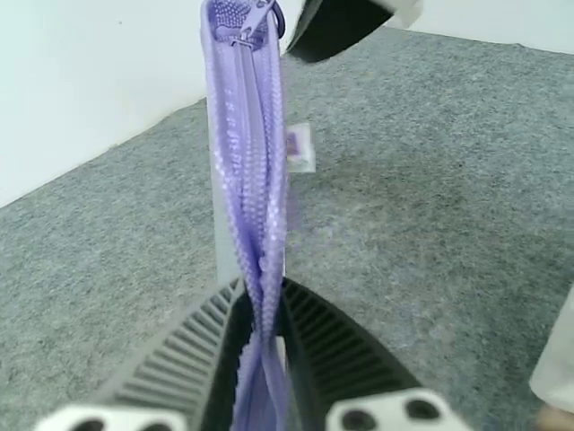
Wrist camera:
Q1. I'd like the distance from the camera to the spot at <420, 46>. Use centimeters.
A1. 62.4 cm.

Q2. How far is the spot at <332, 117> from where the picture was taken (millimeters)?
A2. Approximately 505 mm.

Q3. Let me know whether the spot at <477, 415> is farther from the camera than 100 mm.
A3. yes

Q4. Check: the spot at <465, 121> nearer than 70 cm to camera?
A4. yes

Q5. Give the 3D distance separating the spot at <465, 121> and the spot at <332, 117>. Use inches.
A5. About 6.0 in apart.

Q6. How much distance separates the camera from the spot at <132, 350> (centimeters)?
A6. 29.5 cm or so.

